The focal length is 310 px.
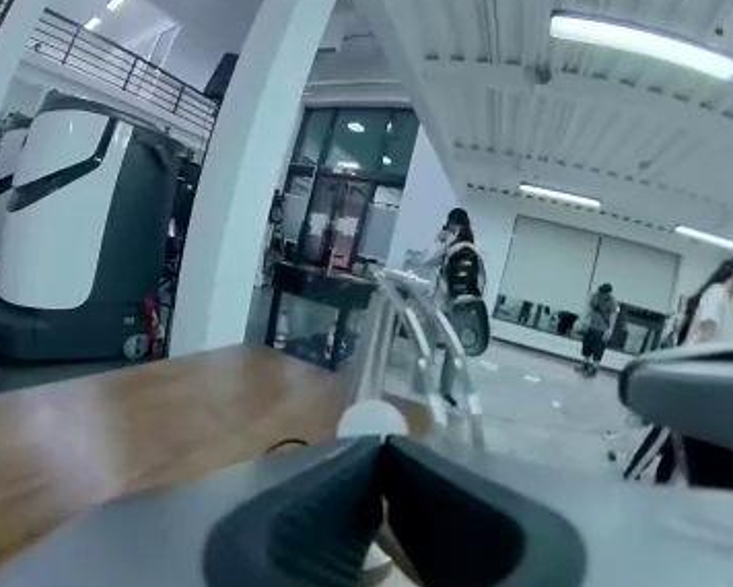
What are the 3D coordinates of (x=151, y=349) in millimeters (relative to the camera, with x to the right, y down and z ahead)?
(-986, 261, 1259)

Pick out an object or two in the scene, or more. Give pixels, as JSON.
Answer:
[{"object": "lamp", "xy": [412, 342]}]

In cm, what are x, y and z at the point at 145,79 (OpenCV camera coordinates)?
(-375.6, -356.3, 392.4)

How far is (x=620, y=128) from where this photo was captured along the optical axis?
213.6cm

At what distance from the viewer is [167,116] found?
4444 mm

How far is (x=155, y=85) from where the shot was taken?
4.05 m

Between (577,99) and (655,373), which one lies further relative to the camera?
(577,99)

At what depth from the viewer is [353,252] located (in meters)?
6.26

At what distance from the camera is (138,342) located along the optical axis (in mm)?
1210

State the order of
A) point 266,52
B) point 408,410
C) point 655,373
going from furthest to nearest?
point 266,52 > point 408,410 > point 655,373

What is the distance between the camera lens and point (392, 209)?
231.84 inches

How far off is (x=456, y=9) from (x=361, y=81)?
14.463 feet

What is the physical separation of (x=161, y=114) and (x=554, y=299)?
7.33 m

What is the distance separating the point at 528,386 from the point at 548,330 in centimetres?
212.4

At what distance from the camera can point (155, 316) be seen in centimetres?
126.7

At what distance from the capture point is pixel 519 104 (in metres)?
2.41

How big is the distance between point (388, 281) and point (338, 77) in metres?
6.77

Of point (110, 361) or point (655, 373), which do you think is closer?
point (655, 373)
